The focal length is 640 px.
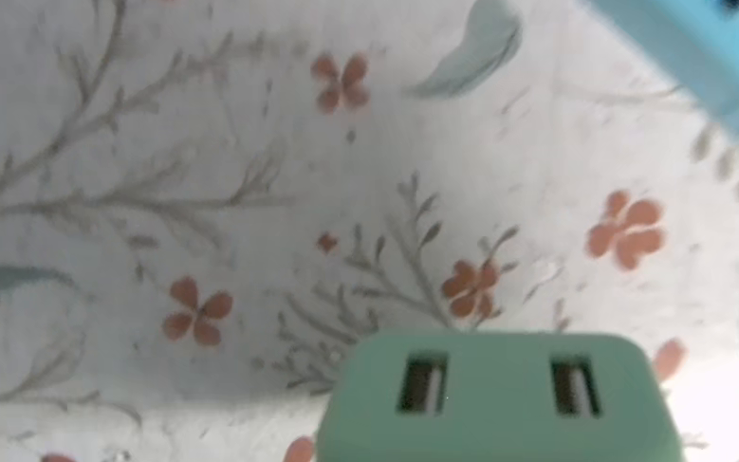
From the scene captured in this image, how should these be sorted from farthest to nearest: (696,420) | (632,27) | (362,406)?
(696,420) → (632,27) → (362,406)

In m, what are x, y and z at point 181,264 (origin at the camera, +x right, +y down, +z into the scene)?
(-0.037, 0.006, 0.146)

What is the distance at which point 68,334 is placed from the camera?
5.94 inches

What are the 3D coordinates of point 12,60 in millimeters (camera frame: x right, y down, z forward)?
(-70, -33, 143)

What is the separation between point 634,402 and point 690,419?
82 mm

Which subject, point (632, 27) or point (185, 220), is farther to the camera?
point (185, 220)

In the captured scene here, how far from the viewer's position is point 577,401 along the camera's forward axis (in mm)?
73

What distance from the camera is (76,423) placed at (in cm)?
15.4

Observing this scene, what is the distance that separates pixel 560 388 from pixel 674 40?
66mm

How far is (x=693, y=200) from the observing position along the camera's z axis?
13.0 cm

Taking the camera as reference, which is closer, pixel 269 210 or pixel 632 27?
pixel 632 27

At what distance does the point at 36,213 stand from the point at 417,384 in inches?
4.00

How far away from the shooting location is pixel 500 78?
0.13m

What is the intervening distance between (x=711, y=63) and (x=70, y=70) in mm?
126

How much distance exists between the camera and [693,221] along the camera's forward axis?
13.0 centimetres

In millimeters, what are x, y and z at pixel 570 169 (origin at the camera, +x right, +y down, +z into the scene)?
(44, -13, 132)

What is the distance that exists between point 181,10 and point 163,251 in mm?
47

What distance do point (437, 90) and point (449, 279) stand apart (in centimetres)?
3.8

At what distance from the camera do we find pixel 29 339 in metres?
0.15

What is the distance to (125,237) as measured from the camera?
14.6 cm

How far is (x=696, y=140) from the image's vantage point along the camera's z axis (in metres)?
0.13

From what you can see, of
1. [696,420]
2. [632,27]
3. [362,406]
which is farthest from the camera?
[696,420]

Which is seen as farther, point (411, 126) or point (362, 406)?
point (411, 126)
